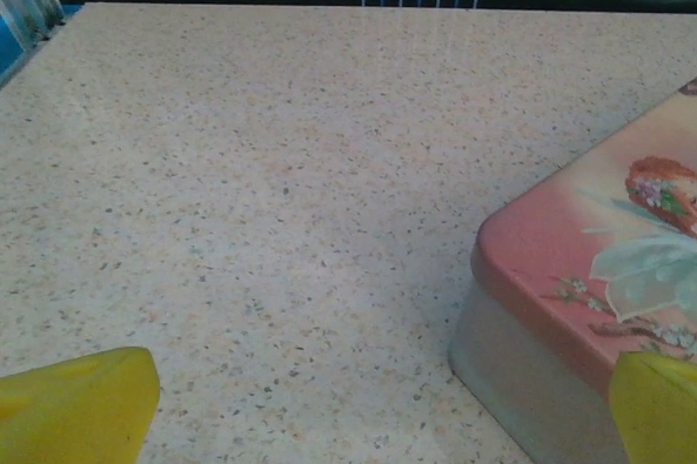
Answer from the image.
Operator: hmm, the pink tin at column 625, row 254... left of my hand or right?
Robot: My answer: right.
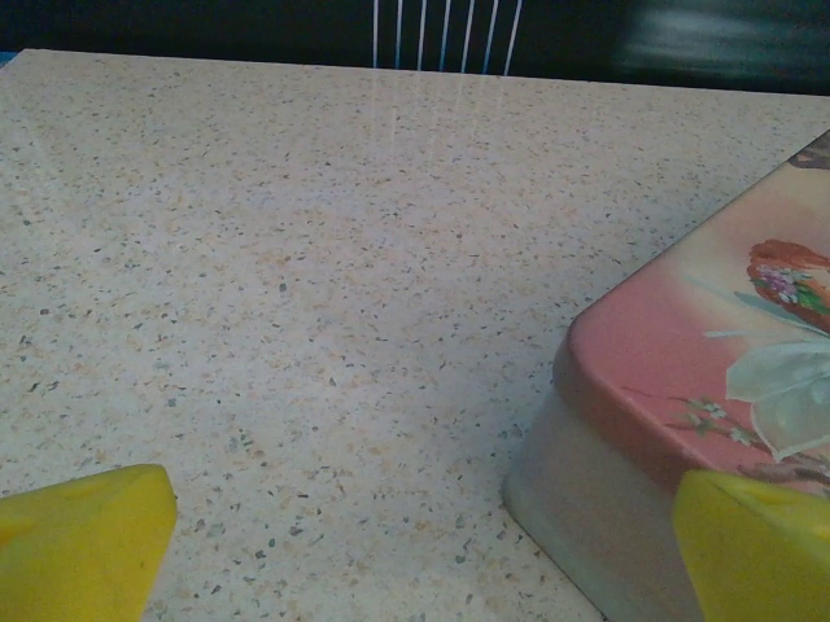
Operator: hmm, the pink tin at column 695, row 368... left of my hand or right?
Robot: My answer: right.
